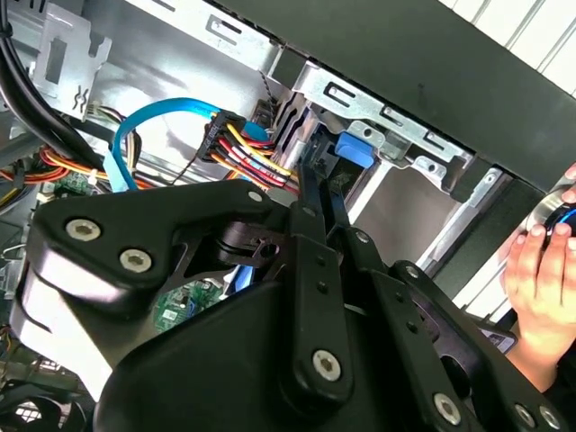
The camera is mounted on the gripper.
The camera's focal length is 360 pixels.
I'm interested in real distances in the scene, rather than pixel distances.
range the point at (122, 58) to the point at (537, 279) - 43.8 cm.
proximity winner the point at (264, 253) vs the point at (537, 279) - The point at (264, 253).
lens-to-point at (15, 146) distance - 23.2 cm.
depth at the point at (269, 391) - 6.3 cm.
distance between the point at (15, 146) and the point at (269, 391) - 25.5 cm.
the point at (122, 58) distance to camera - 27.5 cm.
measured depth of the point at (372, 107) - 13.8 cm.
estimated 3D distance, the point at (451, 265) to the point at (372, 107) - 8.7 cm.
